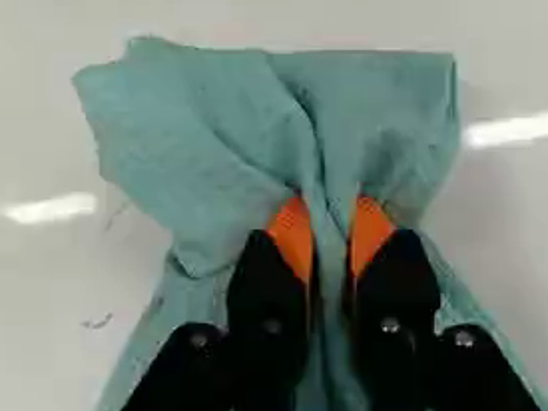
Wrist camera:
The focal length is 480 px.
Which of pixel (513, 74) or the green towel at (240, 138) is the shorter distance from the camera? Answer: the green towel at (240, 138)
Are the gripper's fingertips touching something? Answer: Yes, the fingertips are pressed against fabric.
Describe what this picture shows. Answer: A black gripper with orange fingertips is pinching a wrinkled teal cloth on a shiny, pale surface.
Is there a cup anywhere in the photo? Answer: No, there is no cup in view.
